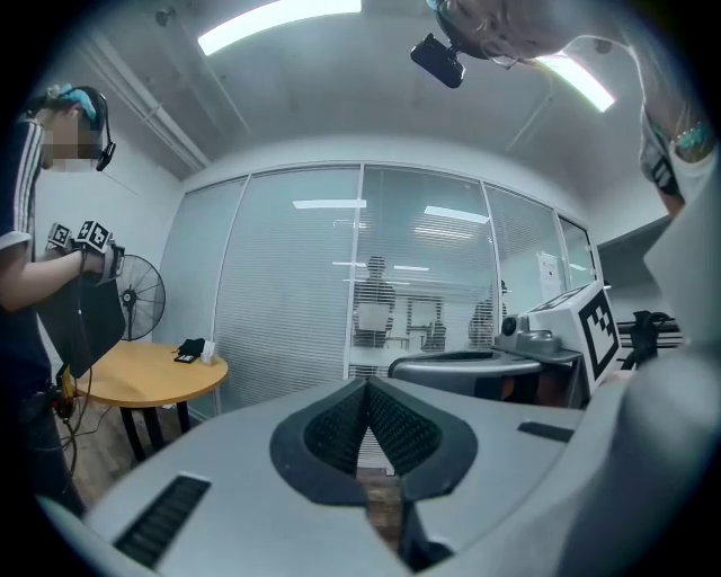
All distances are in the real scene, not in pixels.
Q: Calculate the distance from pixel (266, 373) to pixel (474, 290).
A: 1.583 m
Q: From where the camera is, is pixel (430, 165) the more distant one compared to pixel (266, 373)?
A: Yes
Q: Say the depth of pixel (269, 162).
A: 1.307 m
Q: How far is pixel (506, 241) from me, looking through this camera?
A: 1.125 m
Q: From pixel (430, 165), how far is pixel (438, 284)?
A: 1.086 m
